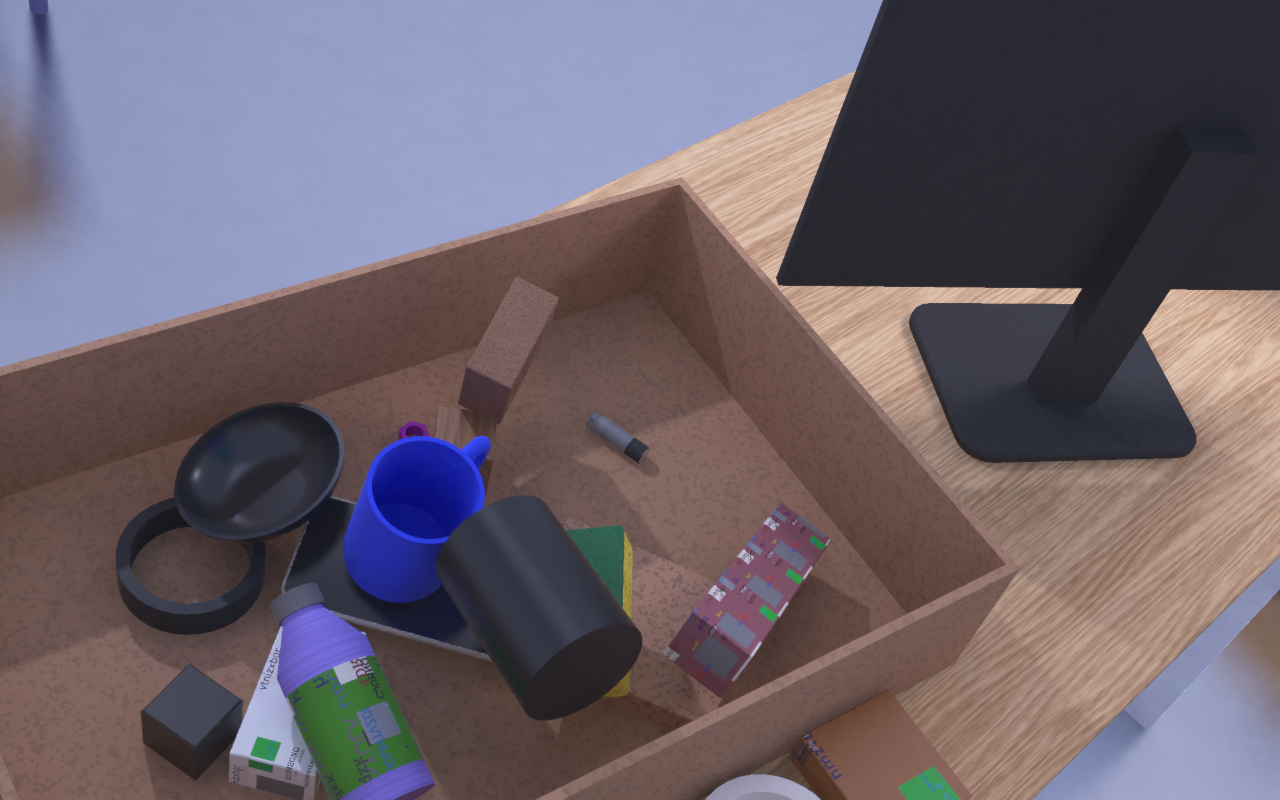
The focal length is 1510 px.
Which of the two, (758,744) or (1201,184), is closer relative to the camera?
(758,744)

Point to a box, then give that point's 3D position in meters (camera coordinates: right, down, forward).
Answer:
(747, 600), at (0.067, 0.126, 0.950)

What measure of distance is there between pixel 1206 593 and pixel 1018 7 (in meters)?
0.489

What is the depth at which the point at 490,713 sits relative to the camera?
965 millimetres

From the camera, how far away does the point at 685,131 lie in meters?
2.495

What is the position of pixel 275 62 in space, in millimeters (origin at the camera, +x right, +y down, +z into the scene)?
(-576, -533, 2393)

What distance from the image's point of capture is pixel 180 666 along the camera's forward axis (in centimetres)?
94.1

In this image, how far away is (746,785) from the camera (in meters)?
0.945

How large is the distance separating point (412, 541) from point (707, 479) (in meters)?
0.306

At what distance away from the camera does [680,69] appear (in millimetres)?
2604

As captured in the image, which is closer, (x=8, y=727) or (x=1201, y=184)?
(x=8, y=727)

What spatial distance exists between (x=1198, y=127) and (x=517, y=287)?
494 millimetres

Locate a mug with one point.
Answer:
[537, 607]

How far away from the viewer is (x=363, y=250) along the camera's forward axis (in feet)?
7.094

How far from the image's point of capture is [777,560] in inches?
39.71

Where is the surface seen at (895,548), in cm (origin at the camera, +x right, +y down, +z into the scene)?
(18.1, 10.5, 107.3)

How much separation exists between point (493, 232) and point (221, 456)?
0.246m

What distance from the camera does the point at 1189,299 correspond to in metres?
1.394

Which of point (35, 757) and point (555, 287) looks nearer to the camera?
point (35, 757)
